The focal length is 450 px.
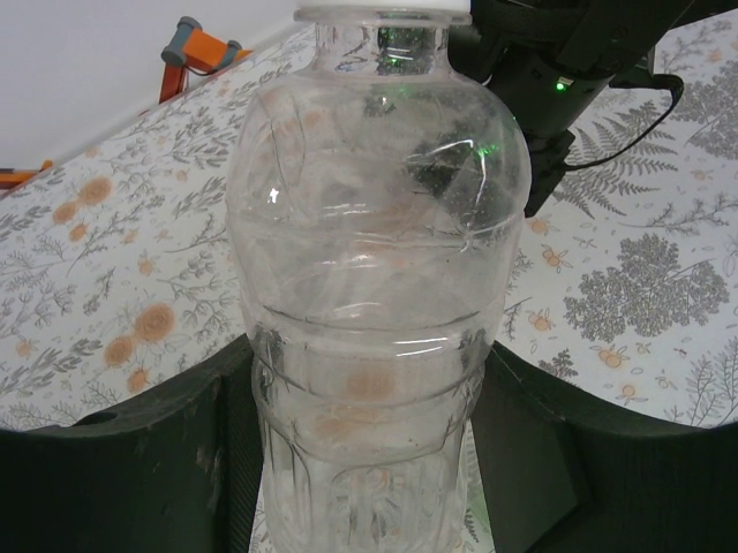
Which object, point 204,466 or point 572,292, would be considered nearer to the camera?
point 204,466

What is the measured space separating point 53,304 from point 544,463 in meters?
0.52

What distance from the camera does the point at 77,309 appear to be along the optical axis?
0.46 m

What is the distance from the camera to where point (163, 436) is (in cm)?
7.0

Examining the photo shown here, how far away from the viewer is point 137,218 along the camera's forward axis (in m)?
0.50

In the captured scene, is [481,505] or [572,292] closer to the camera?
[481,505]

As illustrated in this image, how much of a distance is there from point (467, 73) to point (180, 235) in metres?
0.35

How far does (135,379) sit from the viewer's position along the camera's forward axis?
411 millimetres

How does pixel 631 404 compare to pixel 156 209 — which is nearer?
pixel 631 404

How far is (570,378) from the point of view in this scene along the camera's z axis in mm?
354

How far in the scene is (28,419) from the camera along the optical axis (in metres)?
0.41

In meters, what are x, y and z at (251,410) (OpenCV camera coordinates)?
(-0.030, 0.035, 0.119)

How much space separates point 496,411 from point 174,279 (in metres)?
0.41

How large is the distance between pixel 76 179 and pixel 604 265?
58.4 centimetres

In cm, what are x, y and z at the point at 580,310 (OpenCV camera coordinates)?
(18.1, 2.8, 37.6)

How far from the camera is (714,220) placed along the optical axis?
1.285 feet

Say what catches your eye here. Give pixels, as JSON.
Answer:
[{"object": "clear bottle", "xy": [375, 230]}]

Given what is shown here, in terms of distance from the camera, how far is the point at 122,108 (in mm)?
587
